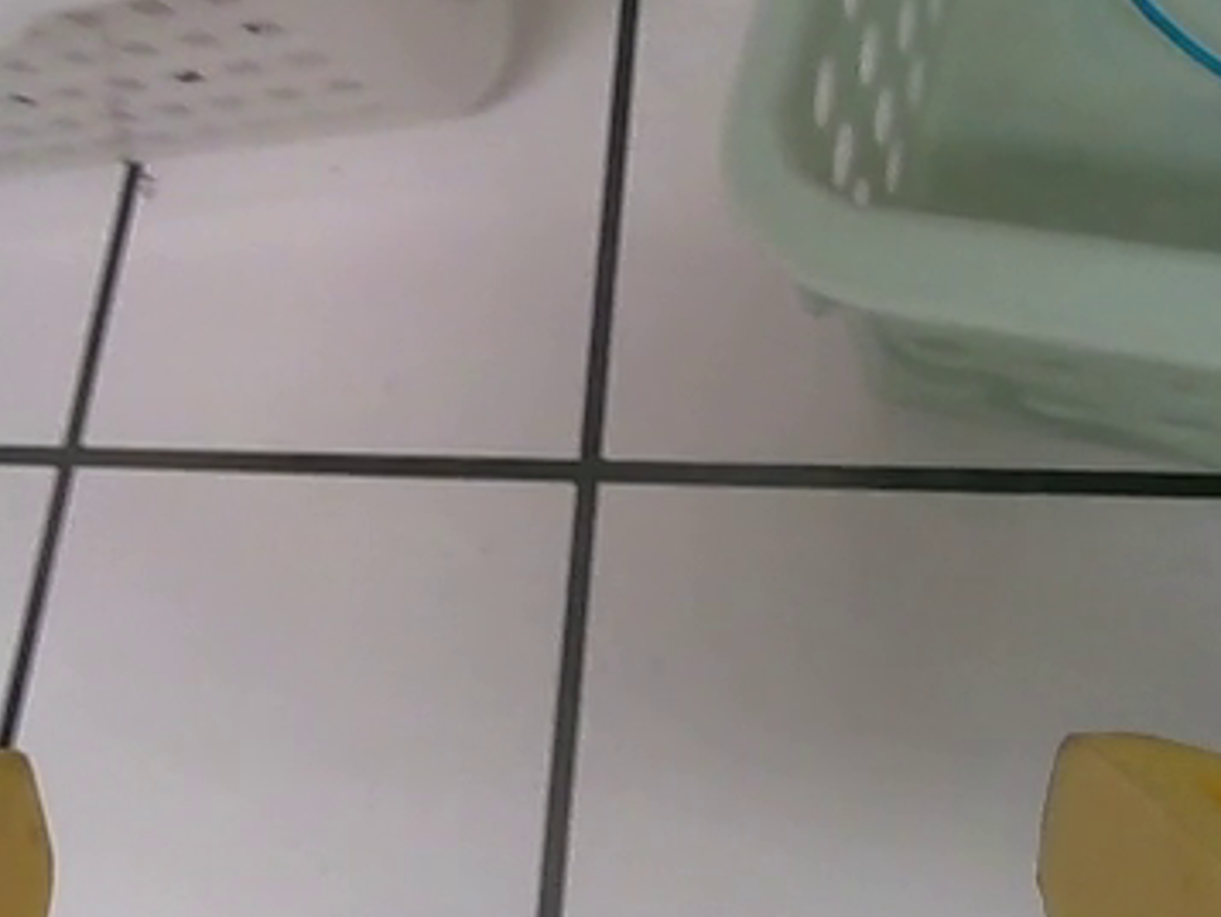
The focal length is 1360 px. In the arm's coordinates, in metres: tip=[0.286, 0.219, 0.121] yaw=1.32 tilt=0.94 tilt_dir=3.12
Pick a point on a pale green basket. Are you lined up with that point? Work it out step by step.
Pale green basket: at (1215, 275)
Where the gripper would land if lowered vertically: (777, 885)
Error right in the picture ~ 0.056 m
Error up in the picture ~ 0.046 m
Picture right, in the arm's axes = (cos(yaw), sin(yaw)) = (cos(1.32), sin(1.32)) = (0.248, 0.969)
Picture up, in the arm's axes = (-sin(yaw), cos(yaw)) = (-0.969, 0.248)
Move = error right * picture right + error up * picture up = 0.056 * (0.248, 0.969) + 0.046 * (-0.969, 0.248) = (-0.031, 0.066) m
New position = tip + move = (0.286, 0.219) + (-0.031, 0.066) = (0.255, 0.285) m
Length of the move = sqrt((-0.031)**2 + 0.066**2) = 0.073 m
Lined up (within 0.02 m)? 0.073 >= 0.02, so no
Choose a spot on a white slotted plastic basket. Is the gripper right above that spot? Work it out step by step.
White slotted plastic basket: at (326, 29)
Where the gripper would land if lowered vertically: (777, 885)
Error right in the picture ~ -0.044 m
Error up in the picture ~ 0.112 m
Picture right, in the arm's axes = (cos(yaw), sin(yaw)) = (cos(1.32), sin(1.32)) = (0.248, 0.969)
Picture up, in the arm's axes = (-sin(yaw), cos(yaw)) = (-0.969, 0.248)
Move = error right * picture right + error up * picture up = -0.044 * (0.248, 0.969) + 0.112 * (-0.969, 0.248) = (-0.119, -0.015) m
New position = tip + move = (0.286, 0.219) + (-0.119, -0.015) = (0.167, 0.204) m
Length of the move = sqrt((-0.119)**2 + (-0.015)**2) = 0.120 m
Lined up (within 0.02 m)? 0.120 >= 0.02, so no
